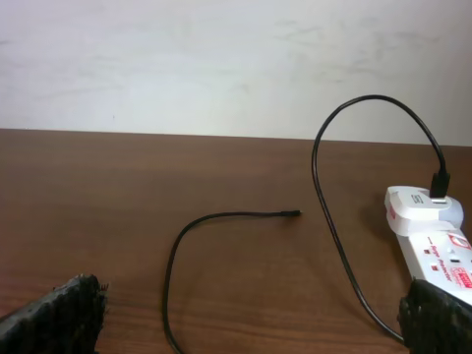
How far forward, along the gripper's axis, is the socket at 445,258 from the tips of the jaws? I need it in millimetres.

184 mm.

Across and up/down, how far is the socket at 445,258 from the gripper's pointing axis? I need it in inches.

Right: 7.4 in; down: 5.3 in.

